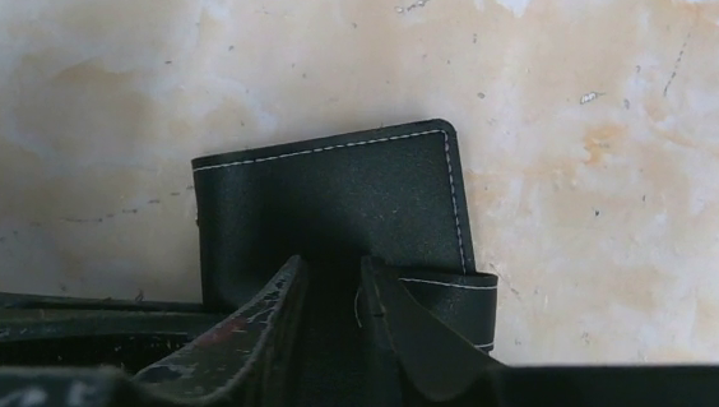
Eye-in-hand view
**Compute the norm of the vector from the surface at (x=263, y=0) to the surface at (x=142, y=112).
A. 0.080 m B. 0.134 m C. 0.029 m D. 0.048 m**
D

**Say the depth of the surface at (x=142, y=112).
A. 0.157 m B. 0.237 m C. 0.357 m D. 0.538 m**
A

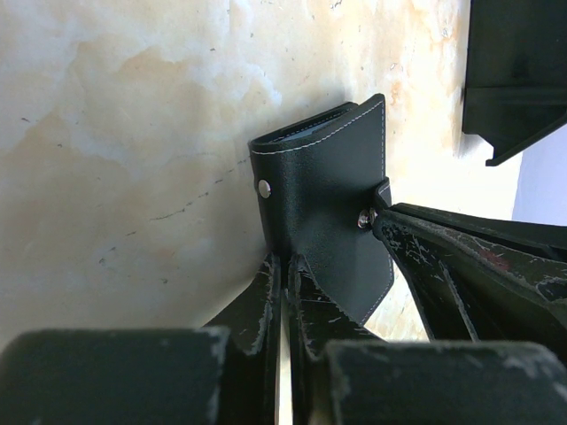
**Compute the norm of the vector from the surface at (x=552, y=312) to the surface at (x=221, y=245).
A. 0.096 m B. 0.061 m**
A

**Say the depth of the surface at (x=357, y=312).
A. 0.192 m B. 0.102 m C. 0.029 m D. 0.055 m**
A

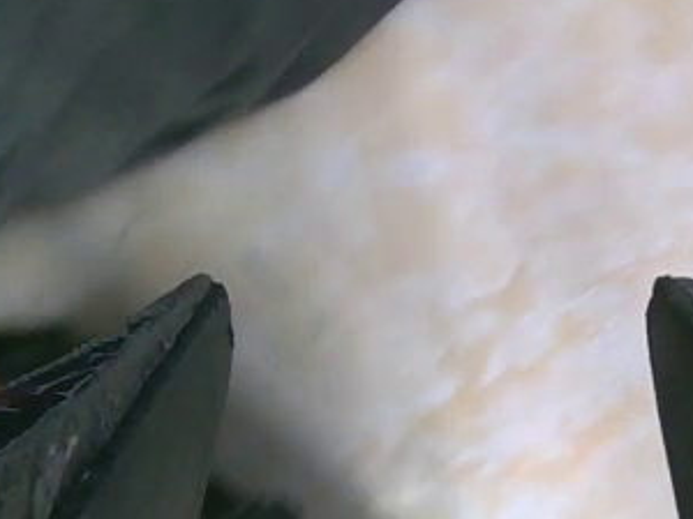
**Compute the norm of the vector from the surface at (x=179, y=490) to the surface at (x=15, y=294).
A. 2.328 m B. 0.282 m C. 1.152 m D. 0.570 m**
B

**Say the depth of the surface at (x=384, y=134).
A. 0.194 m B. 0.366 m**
B

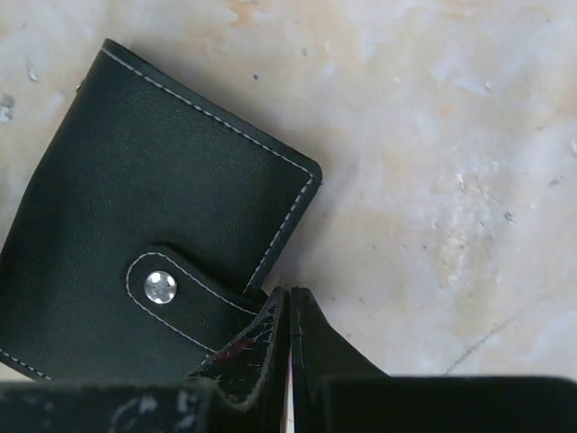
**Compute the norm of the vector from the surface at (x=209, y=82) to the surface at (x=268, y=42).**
0.022 m

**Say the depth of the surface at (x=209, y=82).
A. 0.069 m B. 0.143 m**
B

